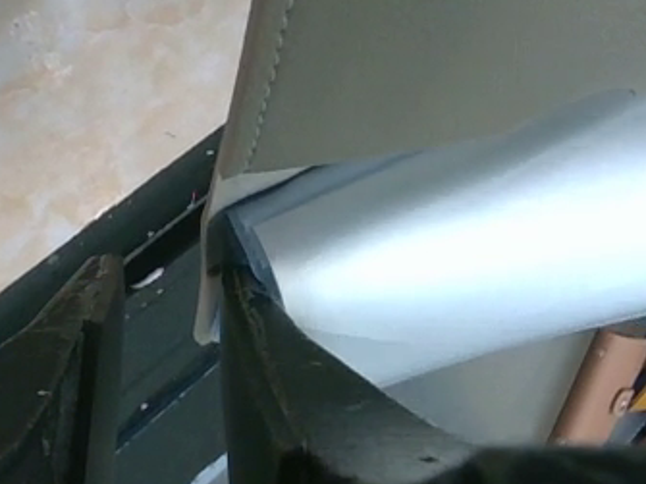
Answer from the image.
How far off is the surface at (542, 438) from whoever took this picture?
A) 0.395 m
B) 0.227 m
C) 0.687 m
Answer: C
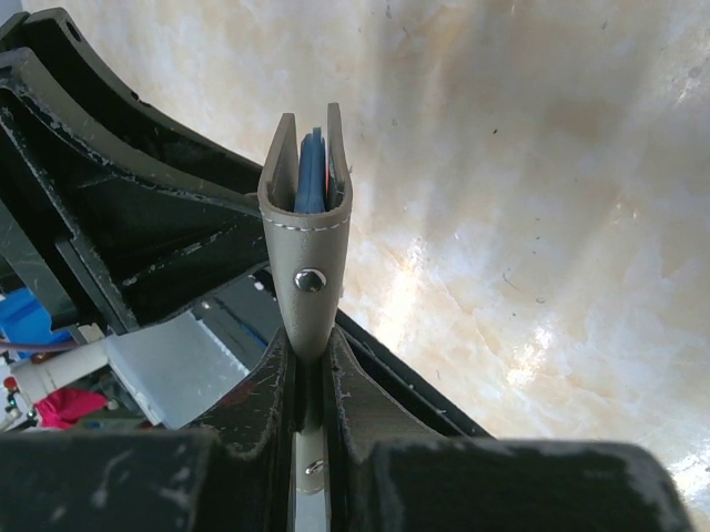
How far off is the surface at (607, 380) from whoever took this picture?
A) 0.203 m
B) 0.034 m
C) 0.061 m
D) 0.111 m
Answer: A
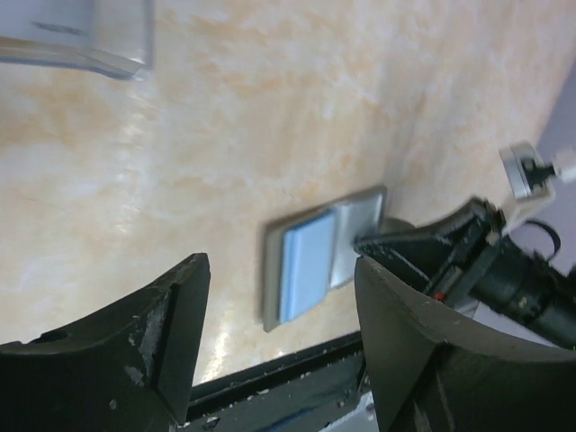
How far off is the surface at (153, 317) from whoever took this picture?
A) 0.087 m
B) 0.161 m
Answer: A
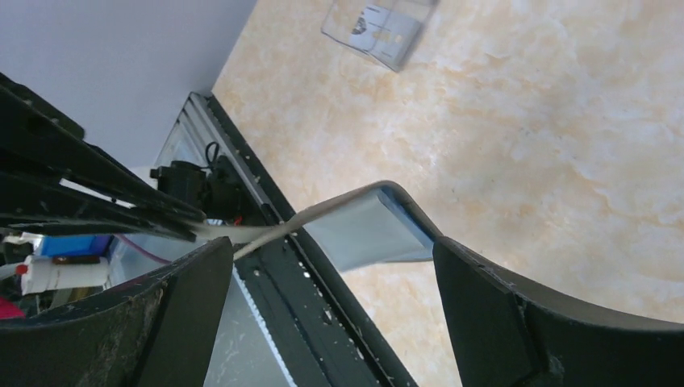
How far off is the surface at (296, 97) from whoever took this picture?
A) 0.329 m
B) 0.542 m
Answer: B
